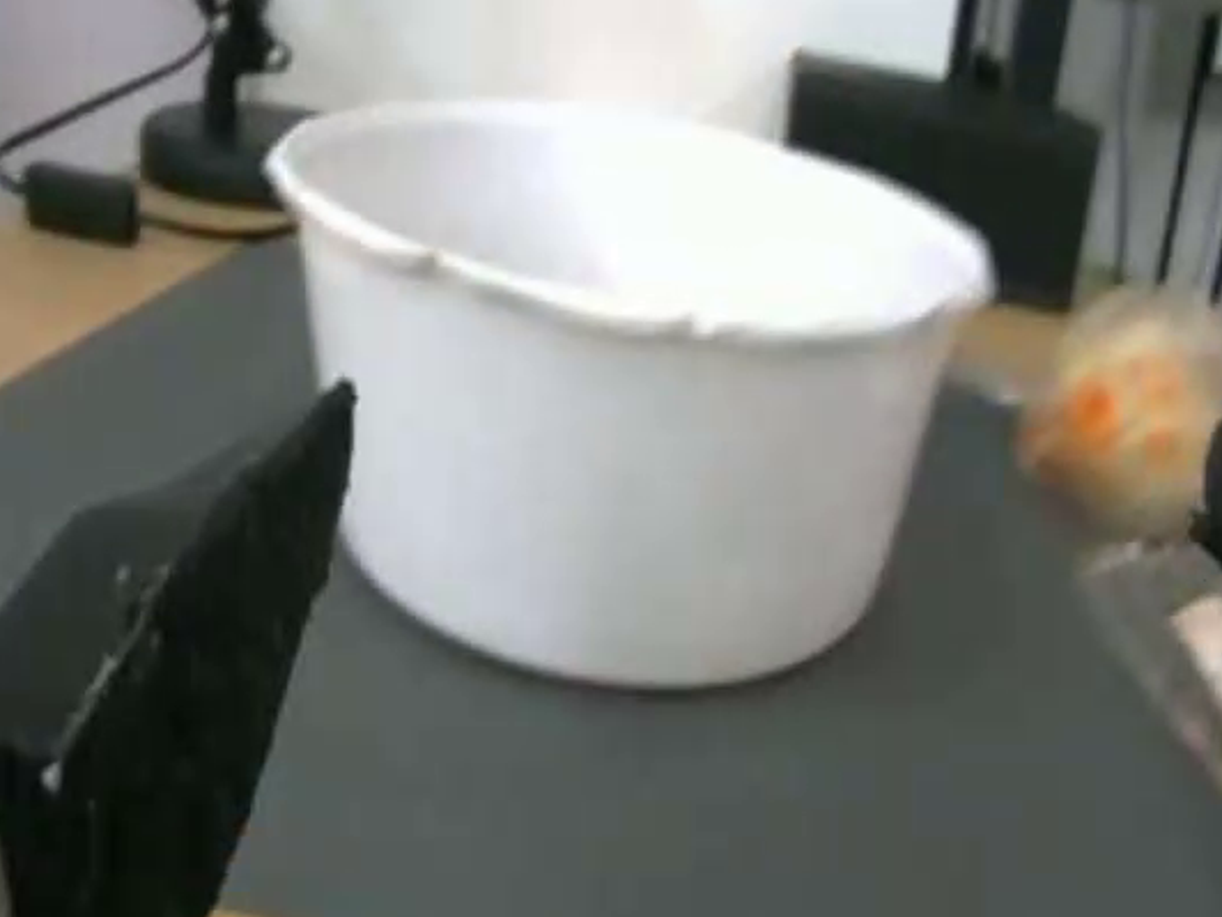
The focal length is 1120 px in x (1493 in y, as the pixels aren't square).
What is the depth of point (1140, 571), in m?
0.41
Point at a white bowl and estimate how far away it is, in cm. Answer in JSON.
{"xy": [642, 350], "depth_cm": 26.8}
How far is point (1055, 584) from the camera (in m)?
0.40
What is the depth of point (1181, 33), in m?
2.69
